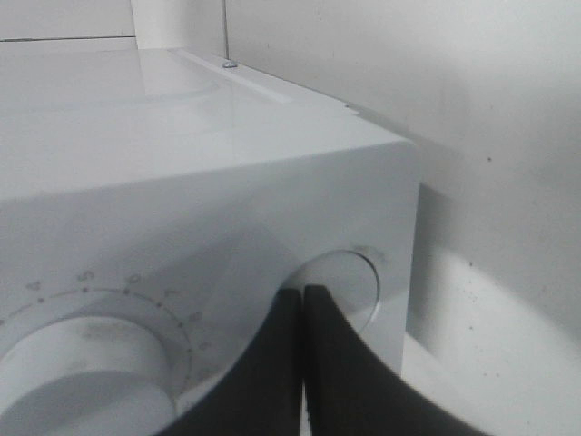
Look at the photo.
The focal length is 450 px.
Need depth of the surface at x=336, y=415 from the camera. 6.5 cm
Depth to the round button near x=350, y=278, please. 12.3 cm
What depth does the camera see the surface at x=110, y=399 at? 8.9 cm
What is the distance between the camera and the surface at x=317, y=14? 19.1 cm
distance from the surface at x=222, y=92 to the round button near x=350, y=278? 9.9 cm
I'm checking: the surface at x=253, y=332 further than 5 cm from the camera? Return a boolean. True
